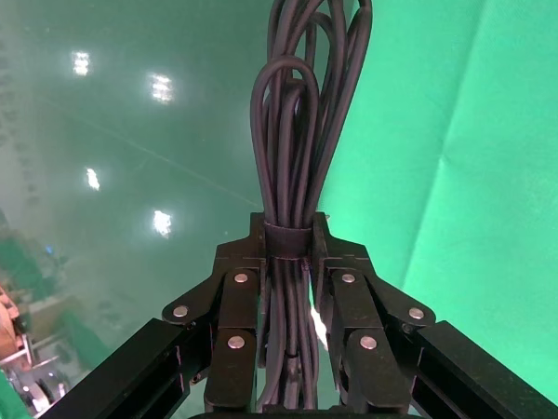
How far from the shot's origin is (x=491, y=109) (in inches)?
12.53

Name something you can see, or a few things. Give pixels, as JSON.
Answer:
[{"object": "cable", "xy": [302, 111]}]

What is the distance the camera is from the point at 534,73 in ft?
0.969

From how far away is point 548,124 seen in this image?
300 millimetres

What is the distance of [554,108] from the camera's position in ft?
0.968
